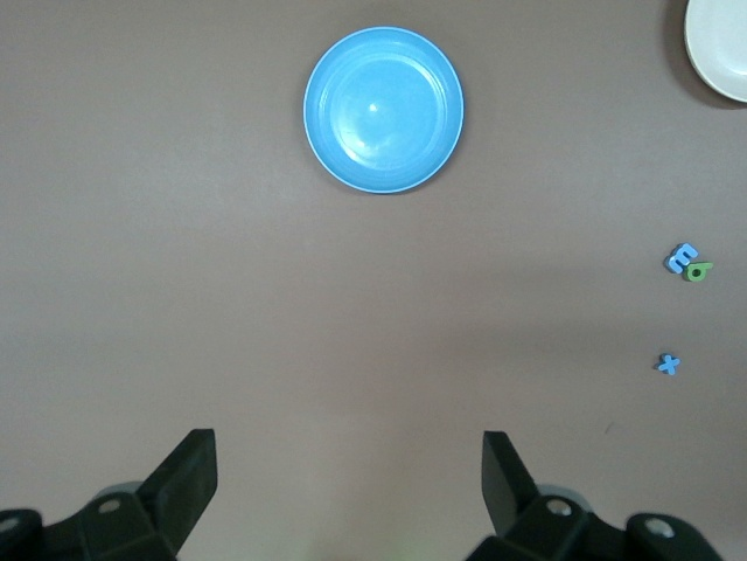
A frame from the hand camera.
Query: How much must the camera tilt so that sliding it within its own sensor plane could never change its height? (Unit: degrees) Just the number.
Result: 8
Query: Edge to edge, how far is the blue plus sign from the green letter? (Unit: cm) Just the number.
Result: 10
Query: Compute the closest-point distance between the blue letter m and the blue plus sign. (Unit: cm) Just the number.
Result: 11
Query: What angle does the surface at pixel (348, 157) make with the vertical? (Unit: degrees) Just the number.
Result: 79
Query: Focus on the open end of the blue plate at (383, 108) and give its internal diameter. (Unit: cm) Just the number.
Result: 19
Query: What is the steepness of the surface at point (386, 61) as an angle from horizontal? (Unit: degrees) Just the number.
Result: 11
